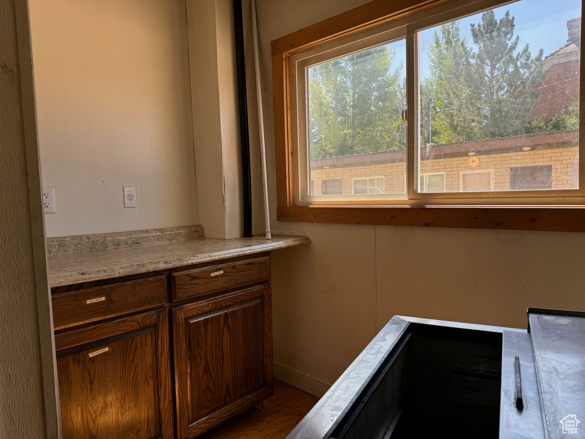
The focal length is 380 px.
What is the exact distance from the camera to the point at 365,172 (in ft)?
6.76

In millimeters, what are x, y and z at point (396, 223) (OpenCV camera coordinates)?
(506, 21, 1851)

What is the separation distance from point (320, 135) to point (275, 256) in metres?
0.80

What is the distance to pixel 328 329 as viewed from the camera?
2.17m

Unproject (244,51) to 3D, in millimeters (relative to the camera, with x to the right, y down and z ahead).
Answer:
(-290, -1022, 2305)

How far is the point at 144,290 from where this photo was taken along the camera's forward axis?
4.91 ft

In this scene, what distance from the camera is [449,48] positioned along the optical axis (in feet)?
5.67

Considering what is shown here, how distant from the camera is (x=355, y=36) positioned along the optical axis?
6.60 ft

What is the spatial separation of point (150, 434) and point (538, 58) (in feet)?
7.17

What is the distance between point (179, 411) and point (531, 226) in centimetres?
164

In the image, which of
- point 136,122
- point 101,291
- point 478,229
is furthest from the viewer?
point 136,122

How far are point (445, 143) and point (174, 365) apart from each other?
156cm

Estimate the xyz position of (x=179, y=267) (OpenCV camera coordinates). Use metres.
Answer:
(-0.48, 0.20, 1.62)

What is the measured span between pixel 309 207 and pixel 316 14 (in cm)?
107

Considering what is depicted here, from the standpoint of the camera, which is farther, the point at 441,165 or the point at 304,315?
the point at 304,315

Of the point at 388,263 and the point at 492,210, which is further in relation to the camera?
the point at 388,263

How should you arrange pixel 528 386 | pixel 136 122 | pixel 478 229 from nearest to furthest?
pixel 528 386 → pixel 478 229 → pixel 136 122

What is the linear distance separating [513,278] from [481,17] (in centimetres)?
112

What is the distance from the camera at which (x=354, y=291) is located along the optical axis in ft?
6.71

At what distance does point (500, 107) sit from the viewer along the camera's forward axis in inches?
63.9

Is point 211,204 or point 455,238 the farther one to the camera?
point 211,204

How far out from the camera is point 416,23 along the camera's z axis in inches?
70.7

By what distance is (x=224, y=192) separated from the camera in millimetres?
2154
